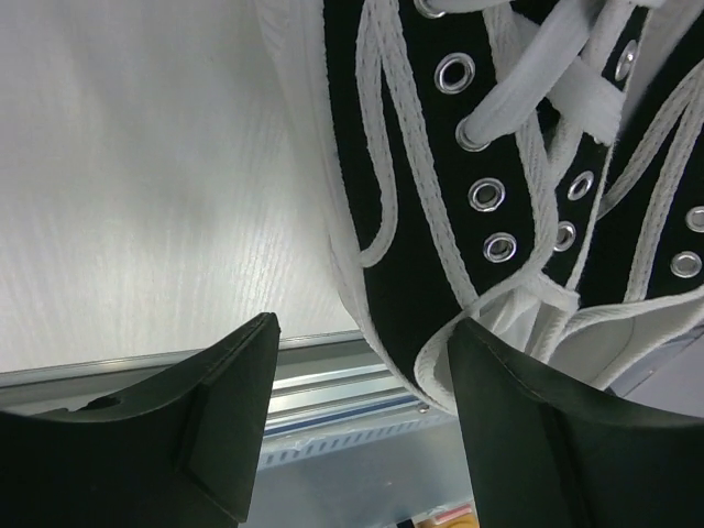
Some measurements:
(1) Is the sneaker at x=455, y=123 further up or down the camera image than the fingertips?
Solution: Up
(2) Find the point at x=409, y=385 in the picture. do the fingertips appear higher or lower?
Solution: Higher
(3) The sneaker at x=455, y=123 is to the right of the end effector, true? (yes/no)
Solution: Yes
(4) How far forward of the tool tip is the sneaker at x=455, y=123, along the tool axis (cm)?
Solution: 0.6 centimetres
